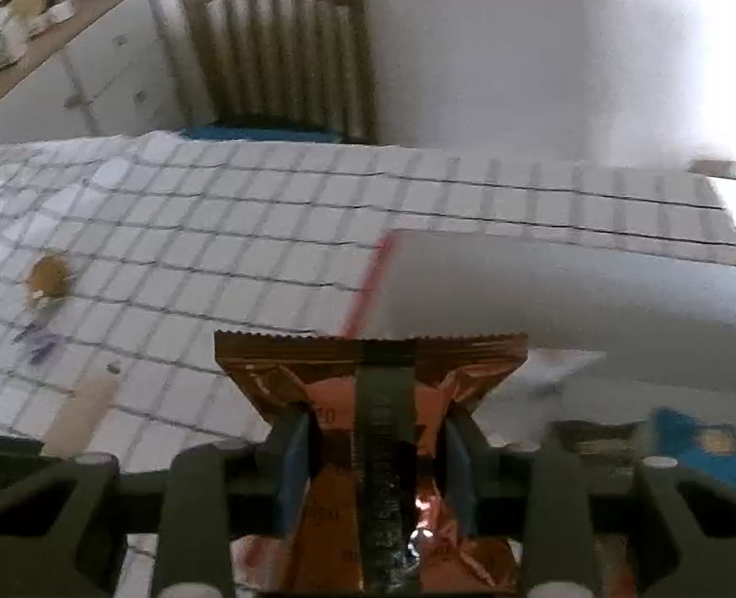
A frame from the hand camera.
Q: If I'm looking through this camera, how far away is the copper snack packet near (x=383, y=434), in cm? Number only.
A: 12
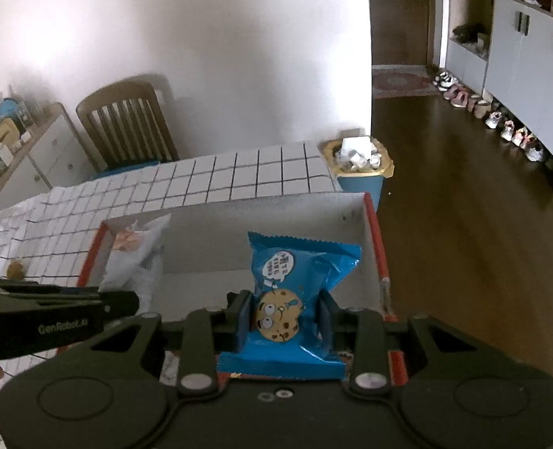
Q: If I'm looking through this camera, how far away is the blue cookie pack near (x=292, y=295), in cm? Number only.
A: 12
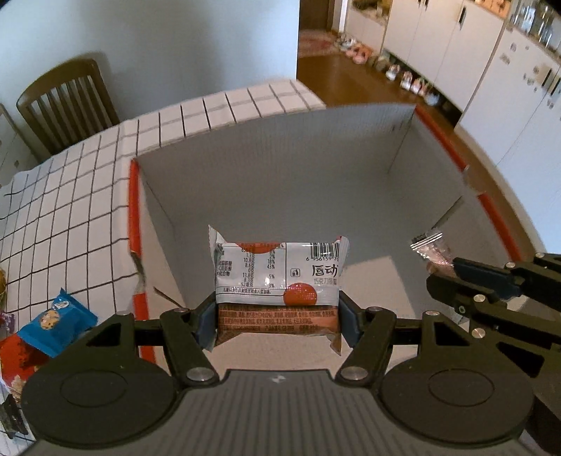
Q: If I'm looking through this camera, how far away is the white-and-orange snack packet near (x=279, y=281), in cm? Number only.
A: 12
